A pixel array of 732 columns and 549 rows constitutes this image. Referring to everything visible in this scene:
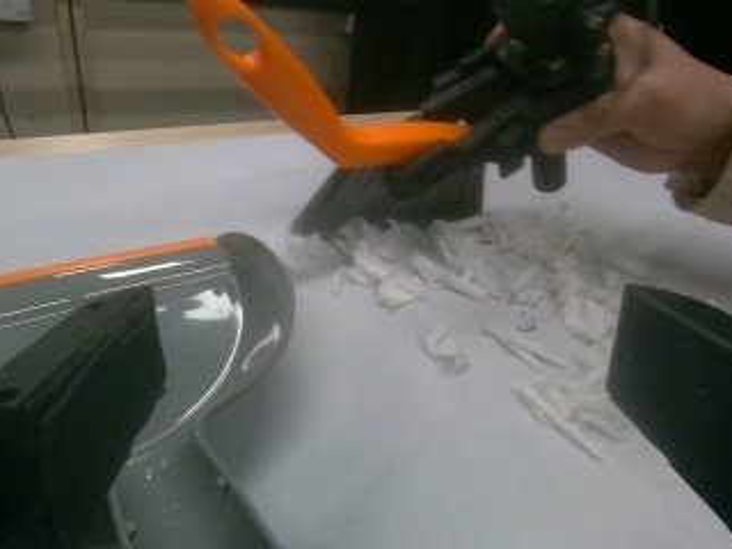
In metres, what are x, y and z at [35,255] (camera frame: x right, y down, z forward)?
(-0.174, -0.010, 0.249)

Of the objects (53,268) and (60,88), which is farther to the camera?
(60,88)

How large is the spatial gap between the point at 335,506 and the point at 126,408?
0.349ft

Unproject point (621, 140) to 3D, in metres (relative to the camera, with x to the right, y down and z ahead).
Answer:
(0.152, -0.080, 0.305)

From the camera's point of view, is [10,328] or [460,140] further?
[460,140]

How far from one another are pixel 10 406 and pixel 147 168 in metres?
0.339

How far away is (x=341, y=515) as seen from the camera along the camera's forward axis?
0.531ft

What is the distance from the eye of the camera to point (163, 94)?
1.412 m

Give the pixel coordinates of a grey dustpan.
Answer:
(24, 309)

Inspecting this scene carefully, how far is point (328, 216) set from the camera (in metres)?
0.314

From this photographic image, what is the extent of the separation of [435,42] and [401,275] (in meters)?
1.288

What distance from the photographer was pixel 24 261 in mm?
243

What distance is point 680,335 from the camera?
0.257 ft

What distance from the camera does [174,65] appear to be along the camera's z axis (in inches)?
54.56

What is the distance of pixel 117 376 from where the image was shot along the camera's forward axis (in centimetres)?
7.6

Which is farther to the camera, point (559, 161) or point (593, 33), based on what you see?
point (559, 161)

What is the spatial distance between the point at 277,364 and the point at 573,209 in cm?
31.3

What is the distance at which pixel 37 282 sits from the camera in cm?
22.2
